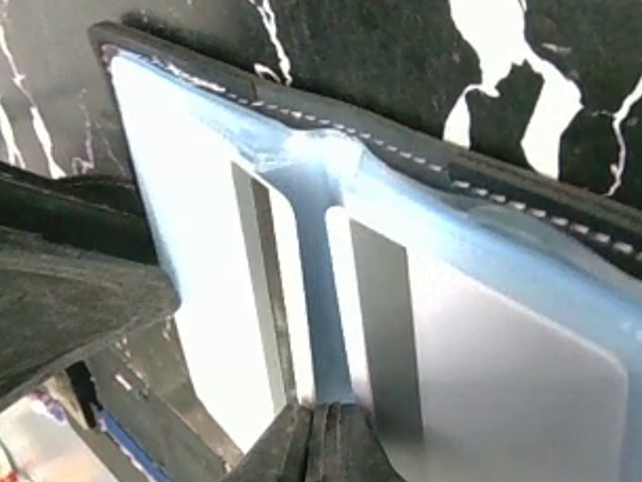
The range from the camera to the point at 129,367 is thirty centimetres.
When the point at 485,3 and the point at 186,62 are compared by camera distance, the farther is the point at 186,62.
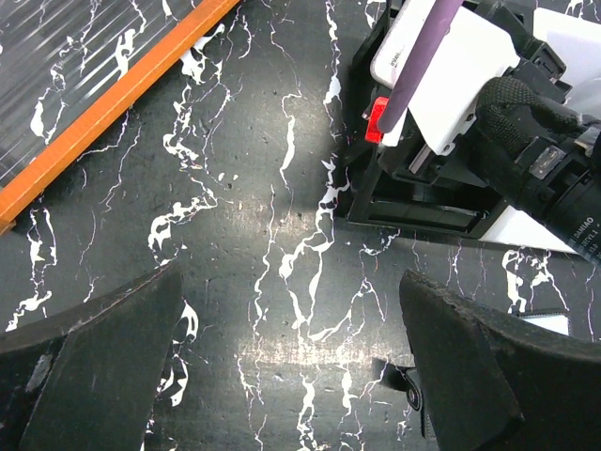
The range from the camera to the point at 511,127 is nineteen centimetres.
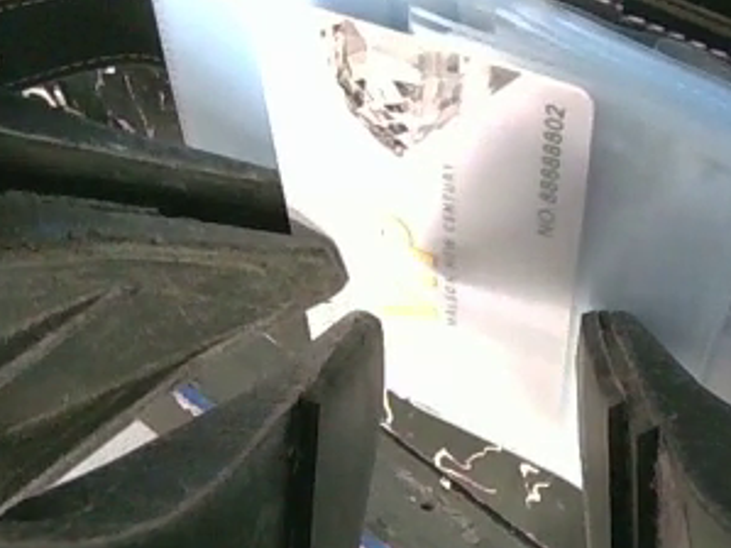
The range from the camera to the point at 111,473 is nine centimetres.
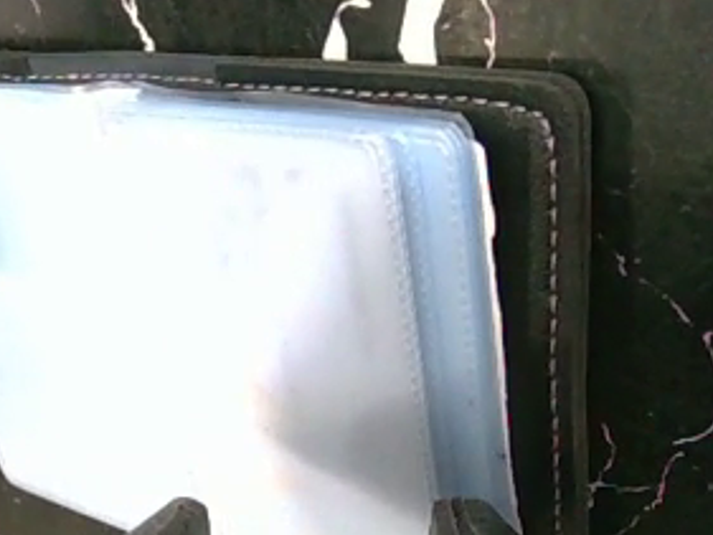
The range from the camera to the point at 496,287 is thirteen centimetres.
